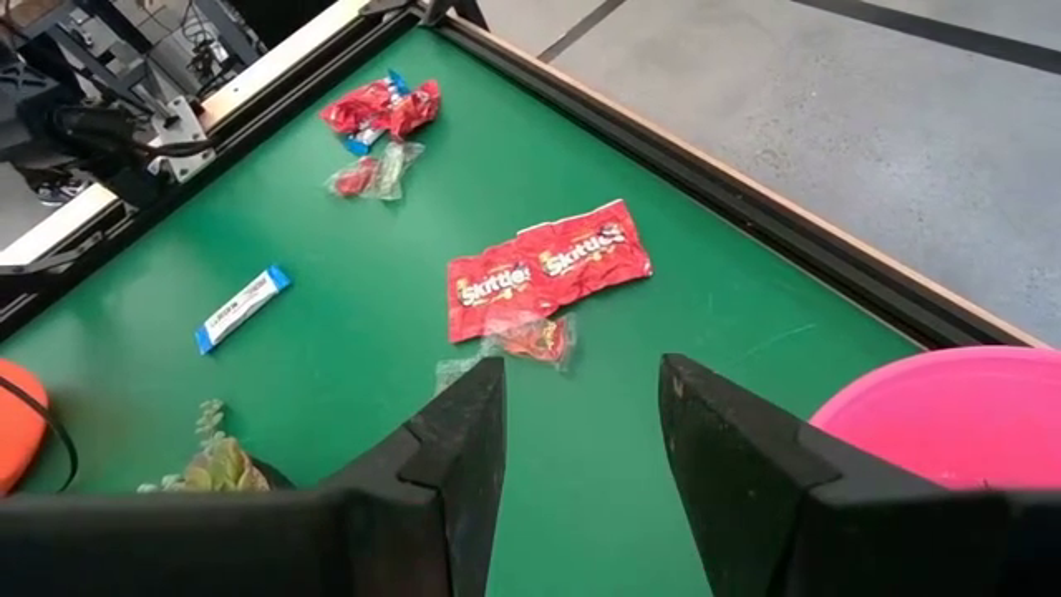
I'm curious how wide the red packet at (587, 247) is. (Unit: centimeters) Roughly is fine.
Something like 7 cm.
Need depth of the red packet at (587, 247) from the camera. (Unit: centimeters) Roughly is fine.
Estimated at 38 cm.
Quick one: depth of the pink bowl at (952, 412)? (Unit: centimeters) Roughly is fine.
Depth: 18 cm.
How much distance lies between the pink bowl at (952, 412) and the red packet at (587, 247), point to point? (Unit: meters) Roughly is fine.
0.23 m or so.
